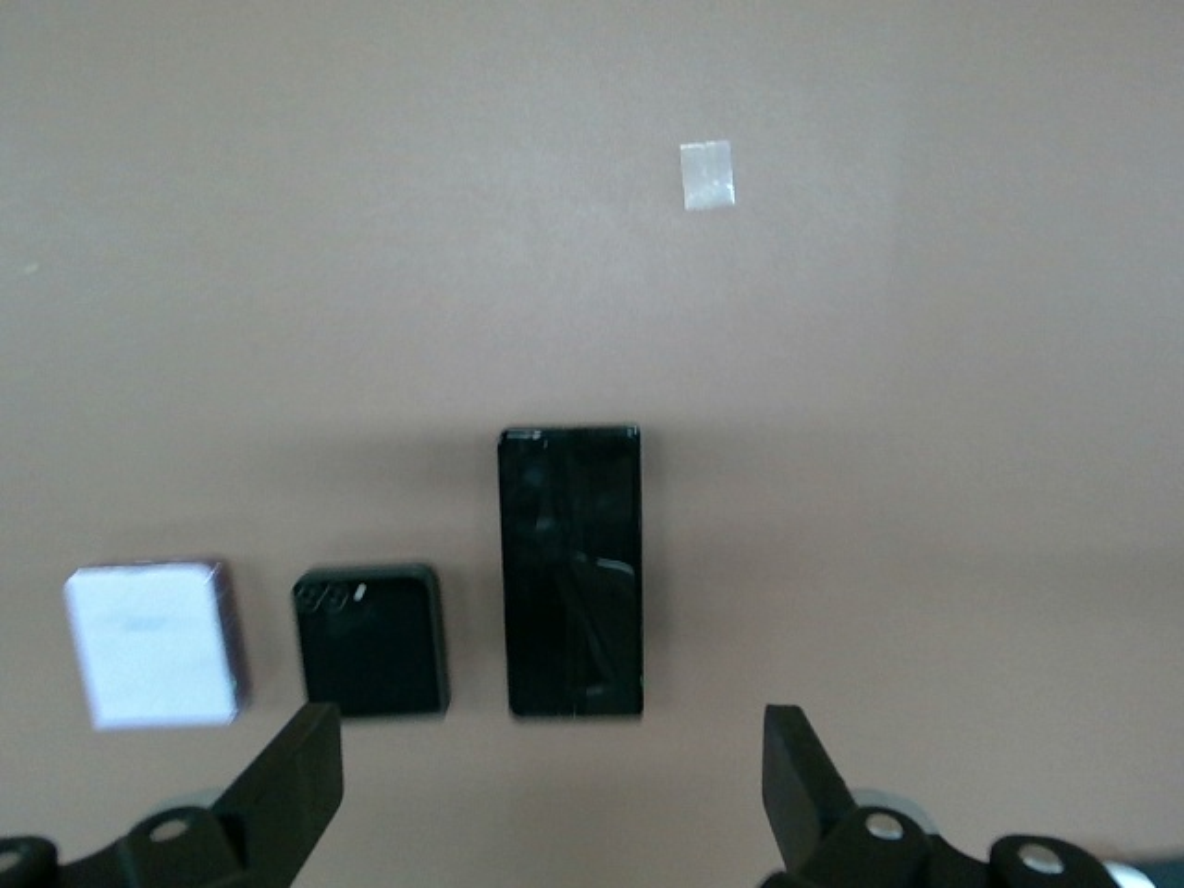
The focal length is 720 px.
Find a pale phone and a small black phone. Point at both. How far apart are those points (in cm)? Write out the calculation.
Pale phone: at (156, 641), depth ≈ 37.1 cm
Small black phone: at (374, 641), depth ≈ 37.4 cm
Difference across the image ≈ 11.3 cm
Depth difference = 37.4 − 37.1 = 0.3 cm
Total distance = √(difference across the image² + depth difference²) = √(11.3² + 0.3²) = 11.3 cm
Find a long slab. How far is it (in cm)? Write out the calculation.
Pixel: (572, 570)
Edges: (569, 428), (574, 717)
Size in the image = √((574 − 569)² + (717 − 428)²) = 289 px
True size ≈ 15.5 cm
Depth = focal length × true size / size in the image = 720 × 15.5 / 289 = 38.6 cm
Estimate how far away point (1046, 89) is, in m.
0.339
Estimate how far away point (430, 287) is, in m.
0.353
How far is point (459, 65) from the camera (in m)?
0.333
